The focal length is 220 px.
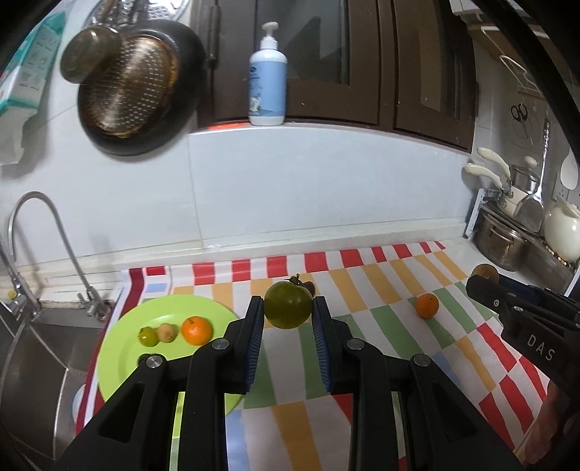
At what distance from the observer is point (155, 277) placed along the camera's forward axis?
0.36m

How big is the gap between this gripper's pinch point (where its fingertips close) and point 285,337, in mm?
178

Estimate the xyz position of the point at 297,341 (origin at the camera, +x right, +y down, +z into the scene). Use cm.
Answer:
(1.4, 12.8, 27.9)

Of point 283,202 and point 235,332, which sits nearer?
point 235,332

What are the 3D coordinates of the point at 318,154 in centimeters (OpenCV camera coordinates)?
(5.2, -15.4, 34.8)

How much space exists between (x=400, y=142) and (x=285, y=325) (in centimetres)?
41.1

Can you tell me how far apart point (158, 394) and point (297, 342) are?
0.25 meters

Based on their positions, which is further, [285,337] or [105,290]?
[105,290]

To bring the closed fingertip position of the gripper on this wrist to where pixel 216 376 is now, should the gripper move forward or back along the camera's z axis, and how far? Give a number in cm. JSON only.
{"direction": "back", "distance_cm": 7.2}

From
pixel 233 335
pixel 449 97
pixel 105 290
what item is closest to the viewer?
pixel 233 335

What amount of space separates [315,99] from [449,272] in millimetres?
457

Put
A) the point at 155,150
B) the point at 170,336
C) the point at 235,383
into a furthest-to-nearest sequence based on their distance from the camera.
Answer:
the point at 155,150 > the point at 170,336 > the point at 235,383

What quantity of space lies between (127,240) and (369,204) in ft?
1.57

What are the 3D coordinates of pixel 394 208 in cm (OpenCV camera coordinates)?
(23.5, -8.3, 44.5)

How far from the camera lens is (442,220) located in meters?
0.50

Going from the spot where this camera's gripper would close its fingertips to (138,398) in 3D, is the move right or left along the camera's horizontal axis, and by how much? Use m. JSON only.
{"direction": "left", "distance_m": 0.046}

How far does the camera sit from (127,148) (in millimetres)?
246

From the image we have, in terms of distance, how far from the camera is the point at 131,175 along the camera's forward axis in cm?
28.8

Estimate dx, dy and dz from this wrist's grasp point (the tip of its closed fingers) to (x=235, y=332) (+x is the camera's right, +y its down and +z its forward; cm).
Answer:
(-2.2, 0.1, -4.5)

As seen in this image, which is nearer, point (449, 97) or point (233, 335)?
point (233, 335)

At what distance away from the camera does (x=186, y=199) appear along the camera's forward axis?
337mm

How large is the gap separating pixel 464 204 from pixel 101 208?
0.89 m

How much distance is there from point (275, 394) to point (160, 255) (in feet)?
1.01

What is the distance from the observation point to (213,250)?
15.25 inches

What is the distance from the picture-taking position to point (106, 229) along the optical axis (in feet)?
1.04

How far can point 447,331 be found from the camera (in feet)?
0.88

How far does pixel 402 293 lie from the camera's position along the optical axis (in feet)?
1.16
